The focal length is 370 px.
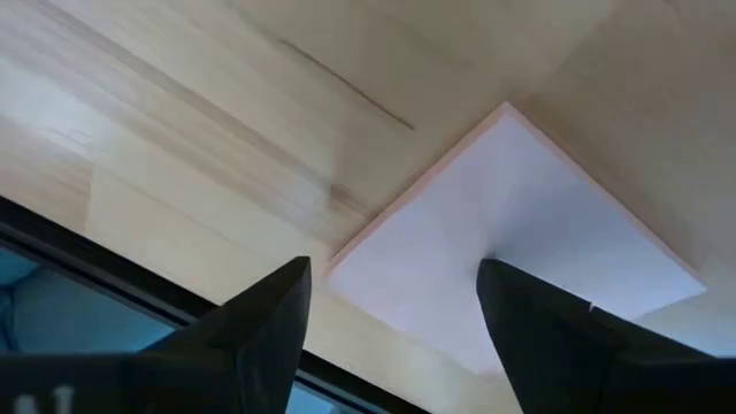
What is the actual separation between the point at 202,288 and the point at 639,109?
0.477 feet

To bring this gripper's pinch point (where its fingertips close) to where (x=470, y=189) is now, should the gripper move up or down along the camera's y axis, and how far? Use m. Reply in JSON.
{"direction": "up", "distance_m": 0.023}

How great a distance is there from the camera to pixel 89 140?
0.351ft

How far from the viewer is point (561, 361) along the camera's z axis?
71mm

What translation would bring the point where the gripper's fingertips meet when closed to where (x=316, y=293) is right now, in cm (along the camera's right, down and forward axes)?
(-2.8, 1.2, 2.2)

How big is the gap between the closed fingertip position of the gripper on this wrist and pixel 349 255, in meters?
0.017

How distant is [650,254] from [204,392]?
0.341 feet

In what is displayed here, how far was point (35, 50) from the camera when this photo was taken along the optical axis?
92 mm

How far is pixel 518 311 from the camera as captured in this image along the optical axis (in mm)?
86

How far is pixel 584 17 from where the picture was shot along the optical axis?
0.217 feet

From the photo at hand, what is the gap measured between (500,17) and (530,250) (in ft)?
0.193

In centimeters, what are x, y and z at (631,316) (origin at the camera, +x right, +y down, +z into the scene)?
(7.7, 3.2, 10.8)

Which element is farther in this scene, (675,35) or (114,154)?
(114,154)

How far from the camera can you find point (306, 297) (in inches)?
3.58

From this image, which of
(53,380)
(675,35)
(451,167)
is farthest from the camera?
(451,167)

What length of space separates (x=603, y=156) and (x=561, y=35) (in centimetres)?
2.9

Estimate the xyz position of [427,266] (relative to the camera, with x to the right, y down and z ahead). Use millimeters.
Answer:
(18, 17, 111)

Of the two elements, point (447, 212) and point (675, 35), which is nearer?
point (675, 35)

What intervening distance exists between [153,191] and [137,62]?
0.041 m

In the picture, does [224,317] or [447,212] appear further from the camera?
[447,212]

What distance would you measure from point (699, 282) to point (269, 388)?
109 millimetres

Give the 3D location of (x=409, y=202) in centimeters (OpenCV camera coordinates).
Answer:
(1.1, -0.1, 9.8)

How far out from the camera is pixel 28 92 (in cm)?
10.0

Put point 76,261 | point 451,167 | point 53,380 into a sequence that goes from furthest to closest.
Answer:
1. point 76,261
2. point 451,167
3. point 53,380

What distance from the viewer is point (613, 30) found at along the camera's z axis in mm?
67

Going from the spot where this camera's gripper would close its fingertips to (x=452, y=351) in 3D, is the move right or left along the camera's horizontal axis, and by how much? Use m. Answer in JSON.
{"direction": "right", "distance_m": 0.021}

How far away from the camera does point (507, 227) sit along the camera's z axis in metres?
0.096
